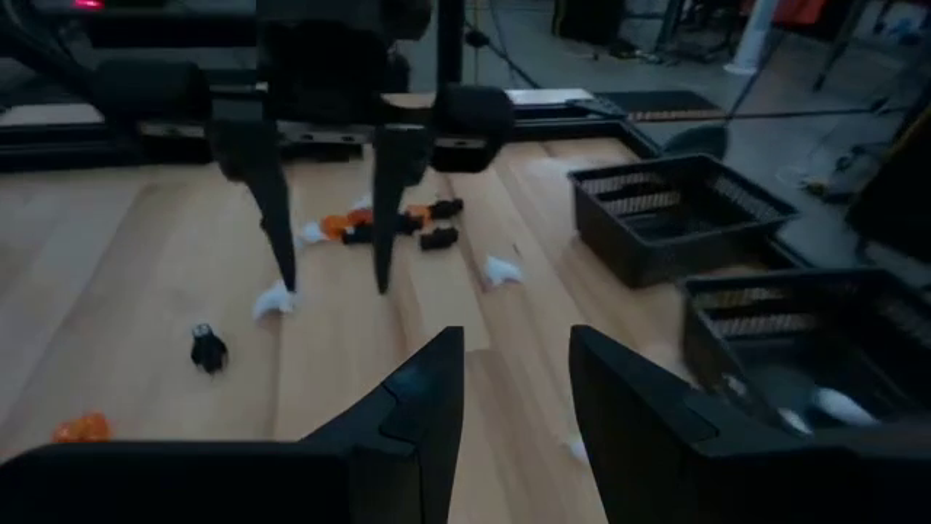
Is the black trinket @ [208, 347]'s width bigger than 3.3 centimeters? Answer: No
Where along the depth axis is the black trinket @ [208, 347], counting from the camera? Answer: Approx. 286 millimeters
